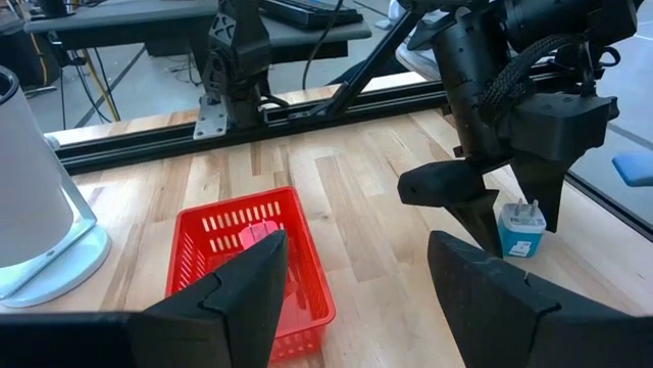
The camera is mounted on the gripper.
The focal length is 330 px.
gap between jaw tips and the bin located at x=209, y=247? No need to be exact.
25 cm
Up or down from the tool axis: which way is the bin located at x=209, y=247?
down
